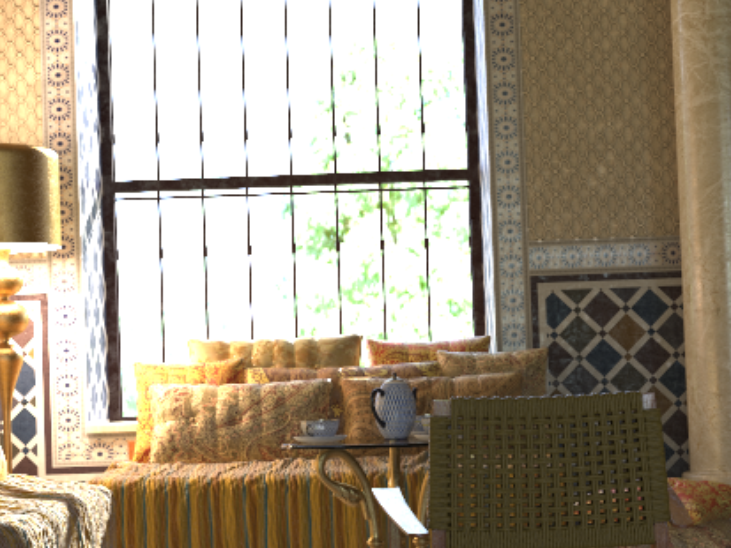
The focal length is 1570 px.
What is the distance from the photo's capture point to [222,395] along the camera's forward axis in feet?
32.6

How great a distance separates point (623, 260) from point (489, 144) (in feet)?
3.98

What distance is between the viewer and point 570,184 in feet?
35.2

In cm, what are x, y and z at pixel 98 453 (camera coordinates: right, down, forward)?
(-182, 122, 1061)

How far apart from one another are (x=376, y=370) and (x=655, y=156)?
8.03 feet

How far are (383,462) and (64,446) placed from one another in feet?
7.91

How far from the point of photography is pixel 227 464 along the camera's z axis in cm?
974

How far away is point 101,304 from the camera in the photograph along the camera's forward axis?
11446 millimetres

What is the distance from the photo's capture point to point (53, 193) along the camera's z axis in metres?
9.87

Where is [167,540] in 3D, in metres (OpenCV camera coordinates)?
(-1.18, 1.58, 9.24)

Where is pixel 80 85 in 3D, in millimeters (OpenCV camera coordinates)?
(-1985, -1308, 10964)

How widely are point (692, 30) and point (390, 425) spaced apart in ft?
12.8

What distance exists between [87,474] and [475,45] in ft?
13.9

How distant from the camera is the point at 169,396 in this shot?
9.93m

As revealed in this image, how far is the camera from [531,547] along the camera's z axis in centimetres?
419

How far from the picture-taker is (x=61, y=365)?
10.7m

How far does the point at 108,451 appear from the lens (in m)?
10.6
